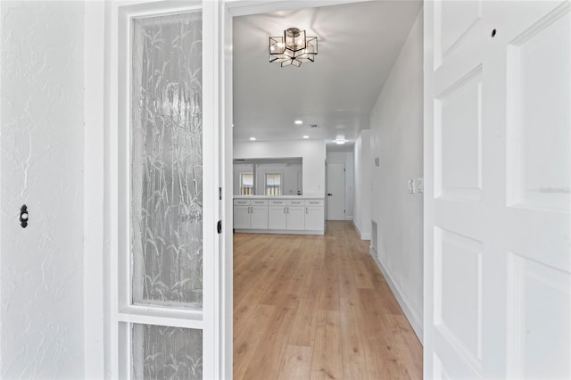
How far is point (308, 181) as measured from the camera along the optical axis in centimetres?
695

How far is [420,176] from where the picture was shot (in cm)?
196

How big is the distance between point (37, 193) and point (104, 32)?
0.69 m

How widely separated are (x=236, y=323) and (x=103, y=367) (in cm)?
111

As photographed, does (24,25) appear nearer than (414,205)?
Yes

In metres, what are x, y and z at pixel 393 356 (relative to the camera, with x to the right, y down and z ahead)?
(0.67, 1.03, 1.72)

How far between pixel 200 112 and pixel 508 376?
1260mm

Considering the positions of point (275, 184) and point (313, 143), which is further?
point (275, 184)

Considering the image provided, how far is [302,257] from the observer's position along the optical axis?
438 cm

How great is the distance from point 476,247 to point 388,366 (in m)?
1.23

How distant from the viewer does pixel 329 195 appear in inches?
374

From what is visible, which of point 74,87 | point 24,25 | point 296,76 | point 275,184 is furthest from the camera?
point 275,184

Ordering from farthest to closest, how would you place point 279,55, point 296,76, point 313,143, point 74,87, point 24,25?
point 313,143, point 296,76, point 279,55, point 74,87, point 24,25

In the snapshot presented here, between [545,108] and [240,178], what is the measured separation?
8.22m

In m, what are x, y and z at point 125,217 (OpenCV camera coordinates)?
(-0.68, 0.12, 1.18)

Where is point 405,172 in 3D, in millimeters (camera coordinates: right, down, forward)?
(1017, -147, 2346)

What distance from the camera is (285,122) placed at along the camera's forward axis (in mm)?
5191

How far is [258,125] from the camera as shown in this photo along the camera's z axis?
17.8 feet

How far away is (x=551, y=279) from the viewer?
0.53m

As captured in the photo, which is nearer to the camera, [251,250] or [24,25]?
[24,25]

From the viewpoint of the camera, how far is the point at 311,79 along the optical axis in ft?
10.2

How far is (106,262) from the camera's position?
1144 millimetres

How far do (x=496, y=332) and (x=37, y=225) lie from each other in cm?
140
